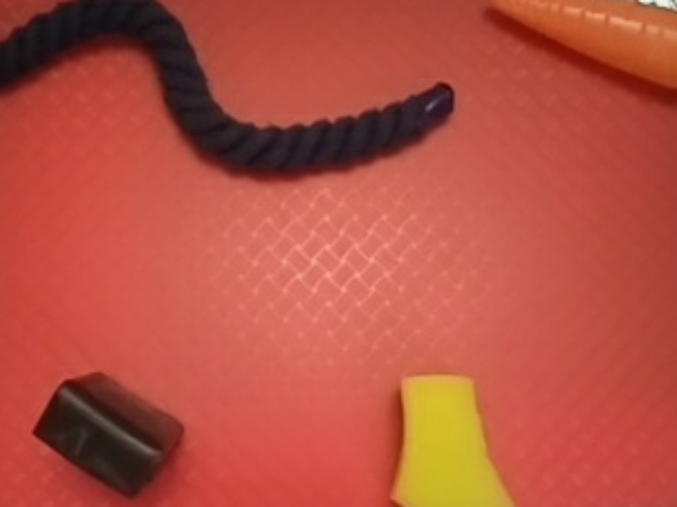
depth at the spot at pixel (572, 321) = 30.0 centimetres
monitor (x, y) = No monitor in view
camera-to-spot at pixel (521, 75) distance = 32.5 centimetres
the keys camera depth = Not found
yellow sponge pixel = (447, 454)
